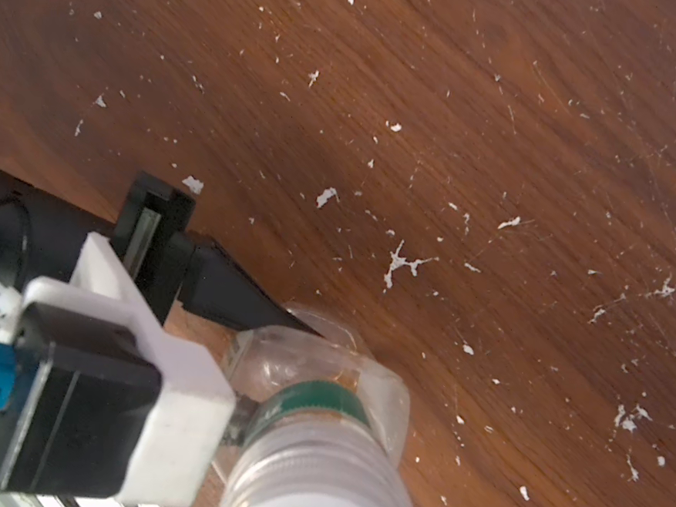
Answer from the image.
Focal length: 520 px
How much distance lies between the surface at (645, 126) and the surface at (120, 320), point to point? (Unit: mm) Roughly 310 mm.
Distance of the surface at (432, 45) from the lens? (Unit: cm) I'd say 33.2 cm.
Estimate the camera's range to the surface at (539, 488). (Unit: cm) Estimated at 29.0 cm.
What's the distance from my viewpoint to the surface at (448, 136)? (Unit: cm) The depth is 32.3 cm.
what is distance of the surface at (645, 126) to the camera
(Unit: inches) Somewhere near 12.7 in.
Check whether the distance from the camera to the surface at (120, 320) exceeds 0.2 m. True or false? false
